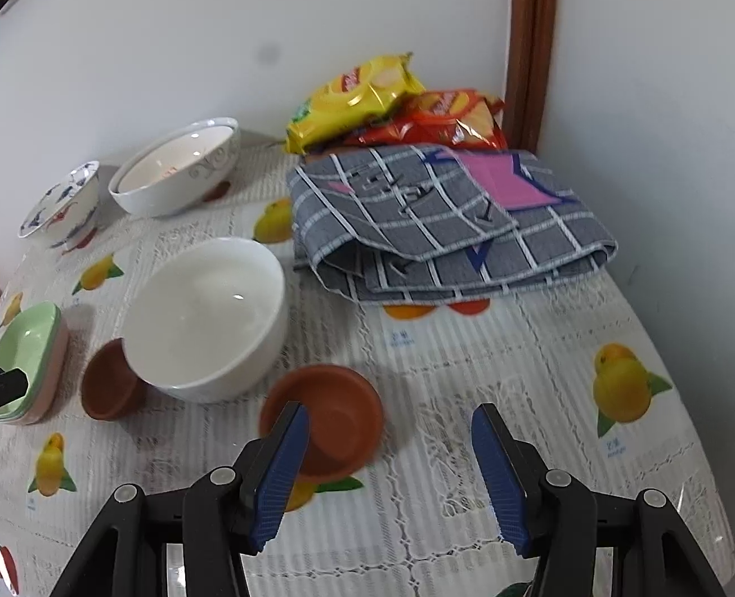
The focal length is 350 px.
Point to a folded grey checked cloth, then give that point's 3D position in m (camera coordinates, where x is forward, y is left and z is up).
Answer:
(440, 225), at (0.277, -0.059, 0.061)

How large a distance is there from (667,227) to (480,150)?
238mm

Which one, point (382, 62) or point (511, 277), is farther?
point (382, 62)

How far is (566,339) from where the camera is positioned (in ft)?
0.746

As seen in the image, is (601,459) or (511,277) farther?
(511,277)

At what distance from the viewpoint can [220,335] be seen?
258mm

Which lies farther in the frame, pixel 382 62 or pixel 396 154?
pixel 382 62

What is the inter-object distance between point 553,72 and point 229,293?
1.778ft

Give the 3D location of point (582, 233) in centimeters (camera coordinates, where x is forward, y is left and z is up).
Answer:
(23.4, -16.9, 5.5)

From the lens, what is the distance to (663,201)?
0.905 ft

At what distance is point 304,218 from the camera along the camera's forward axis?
0.821 feet

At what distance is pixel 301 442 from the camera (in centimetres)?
10.1

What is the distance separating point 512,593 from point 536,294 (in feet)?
0.717

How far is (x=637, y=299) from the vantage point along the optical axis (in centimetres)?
35.2

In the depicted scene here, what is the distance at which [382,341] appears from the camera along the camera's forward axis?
0.243 m

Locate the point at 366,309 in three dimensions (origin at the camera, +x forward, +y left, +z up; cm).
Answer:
(26.1, 0.1, -0.8)

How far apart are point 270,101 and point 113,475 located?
514mm

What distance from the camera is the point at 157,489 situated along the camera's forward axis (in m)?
0.180
